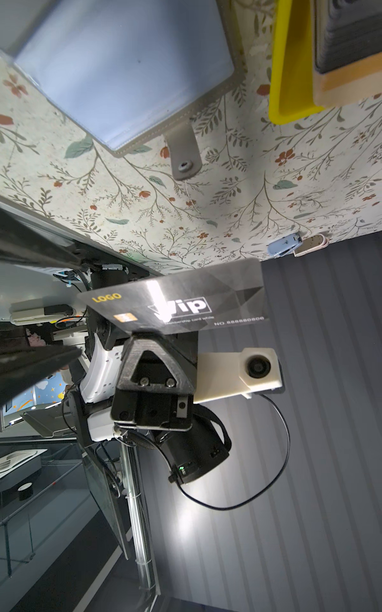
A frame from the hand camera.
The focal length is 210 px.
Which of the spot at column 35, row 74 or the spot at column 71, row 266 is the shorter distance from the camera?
It looks like the spot at column 71, row 266 is nearer.
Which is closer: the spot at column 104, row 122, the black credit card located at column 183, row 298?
The black credit card located at column 183, row 298, by the look of it.
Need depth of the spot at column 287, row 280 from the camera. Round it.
It's roughly 61 cm from the lens.
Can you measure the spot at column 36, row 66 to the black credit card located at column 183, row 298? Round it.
Estimated: 14 cm.
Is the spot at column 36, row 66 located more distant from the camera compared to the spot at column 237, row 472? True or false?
False
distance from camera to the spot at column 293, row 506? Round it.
That's 56 cm.
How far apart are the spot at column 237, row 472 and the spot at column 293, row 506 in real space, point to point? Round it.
Estimated: 14 cm.
